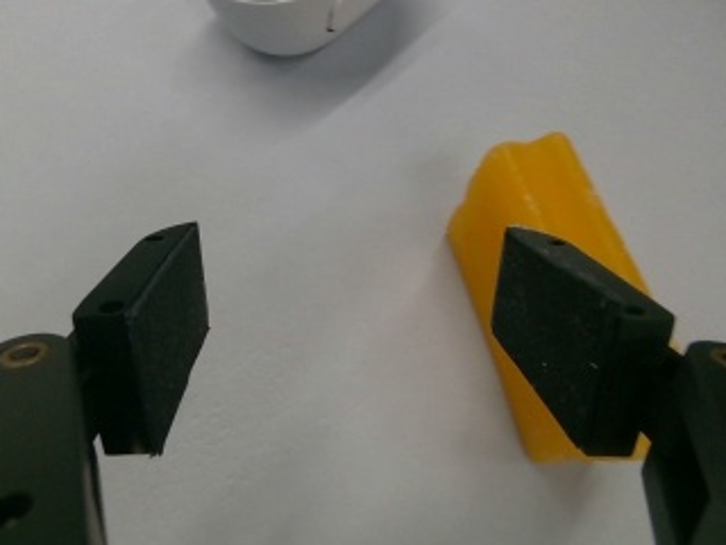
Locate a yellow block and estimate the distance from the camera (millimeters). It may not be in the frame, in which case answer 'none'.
(x=541, y=185), 176 mm
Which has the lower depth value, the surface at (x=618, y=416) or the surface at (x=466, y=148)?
The surface at (x=618, y=416).
